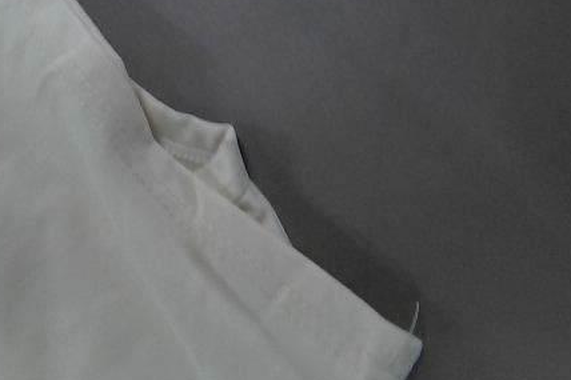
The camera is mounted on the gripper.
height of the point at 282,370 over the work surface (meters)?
0.000 metres
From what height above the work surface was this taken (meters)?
0.224 metres
